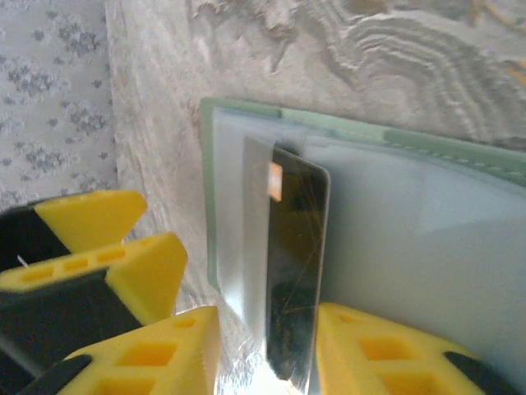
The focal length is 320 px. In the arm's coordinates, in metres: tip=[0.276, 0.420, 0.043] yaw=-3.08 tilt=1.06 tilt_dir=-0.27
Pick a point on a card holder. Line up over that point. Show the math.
Card holder: pixel (238, 111)
Spot straight below the gripper: (312, 304)
Gap right in the image ≈ -0.056 m
Gap up in the image ≈ 0.066 m
Image right, in the arm's axes = (cos(yaw), sin(yaw)) = (cos(-3.08), sin(-3.08)) = (-0.998, -0.062)
Image up, in the arm's axes = (-sin(yaw), cos(yaw)) = (0.062, -0.998)
Move = gap right × image right + gap up × image up = -0.056 × (-0.998, -0.062) + 0.066 × (0.062, -0.998) = (0.060, -0.062) m
Goal = tip + move = (0.276, 0.420) + (0.060, -0.062) = (0.336, 0.358) m
Distance to move = √(0.060² + (-0.062)²) = 0.086 m
Lined up already (within 0.02 m)? 0.086 ≥ 0.02, so no
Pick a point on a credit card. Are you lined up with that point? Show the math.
Credit card: pixel (297, 239)
Spot straight below the gripper: (312, 304)
Gap right in the image ≈ -0.008 m
Gap up in the image ≈ 0.020 m
Image right, in the arm's axes = (cos(yaw), sin(yaw)) = (cos(-3.08), sin(-3.08)) = (-0.998, -0.062)
Image up, in the arm's axes = (-sin(yaw), cos(yaw)) = (0.062, -0.998)
Move = gap right × image right + gap up × image up = -0.008 × (-0.998, -0.062) + 0.020 × (0.062, -0.998) = (0.009, -0.019) m
Goal = tip + move = (0.276, 0.420) + (0.009, -0.019) = (0.285, 0.401) m
Distance to move = √(0.009² + (-0.019)²) = 0.021 m
Lined up (within 0.02 m)? 0.021 ≥ 0.02, so no
